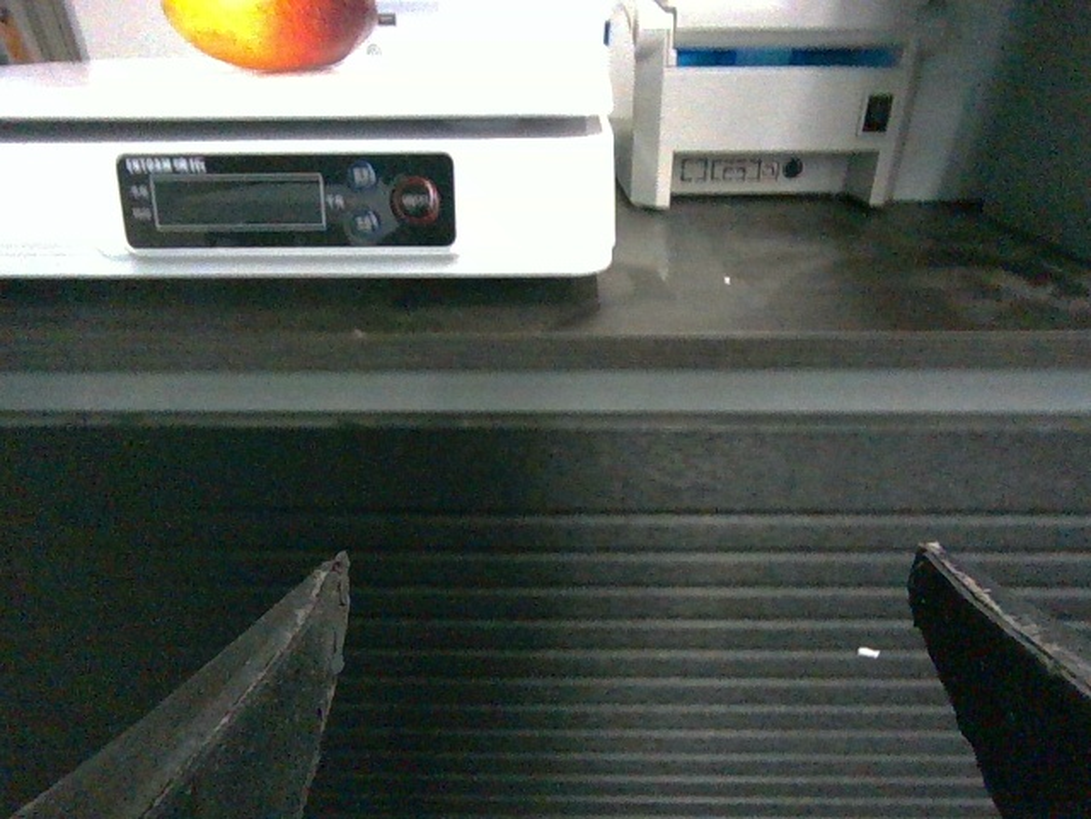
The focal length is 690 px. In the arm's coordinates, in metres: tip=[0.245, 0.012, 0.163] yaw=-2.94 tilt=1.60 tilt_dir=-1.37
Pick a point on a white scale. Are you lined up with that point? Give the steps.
White scale: at (512, 173)
Where the gripper would land, going straight down: (607, 766)
Gap right in the image ≈ -0.031 m
Gap up in the image ≈ 0.207 m
Image right, in the arm's axes = (cos(yaw), sin(yaw)) = (cos(-2.94), sin(-2.94)) = (-0.980, -0.200)
Image up, in the arm's axes = (-sin(yaw), cos(yaw)) = (0.200, -0.980)
Move = gap right × image right + gap up × image up = -0.031 × (-0.980, -0.200) + 0.207 × (0.200, -0.980) = (0.072, -0.197) m
Target = tip + move = (0.245, 0.012) + (0.072, -0.197) = (0.317, -0.185) m
Length of the move = √(0.072² + (-0.197)²) = 0.210 m
Lined up (within 0.02 m)? 0.210 ≥ 0.02, so no
